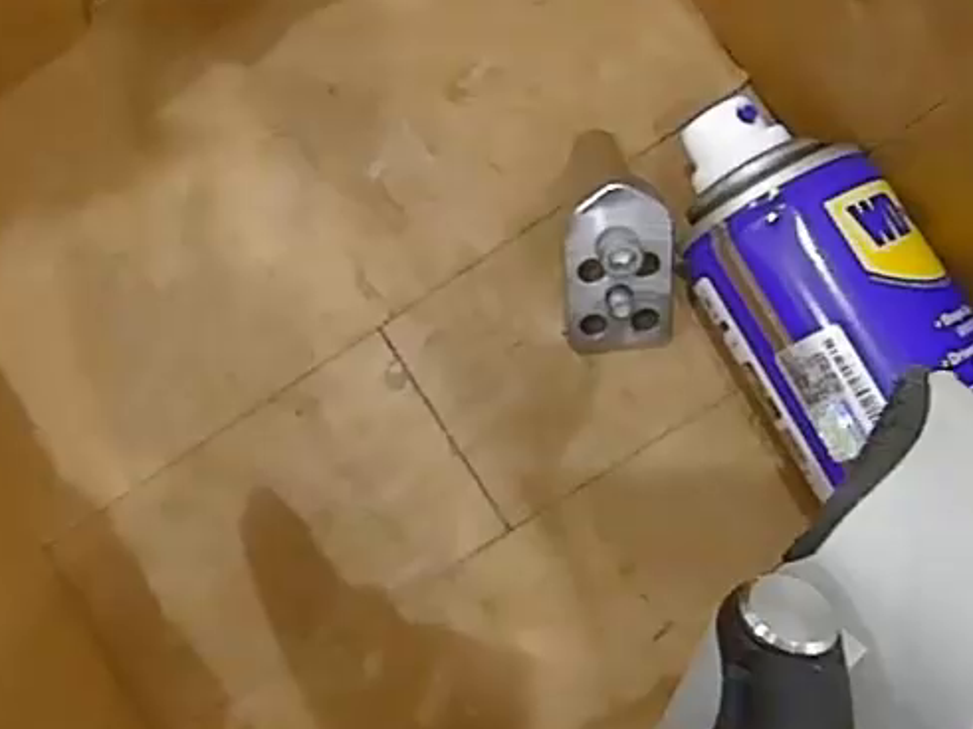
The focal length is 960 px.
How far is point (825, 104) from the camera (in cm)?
20.0
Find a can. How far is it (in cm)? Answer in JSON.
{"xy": [851, 300], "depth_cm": 18.3}
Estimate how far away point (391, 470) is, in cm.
24.0
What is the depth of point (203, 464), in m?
0.248
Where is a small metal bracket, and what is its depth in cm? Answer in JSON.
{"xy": [621, 292], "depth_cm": 21.6}
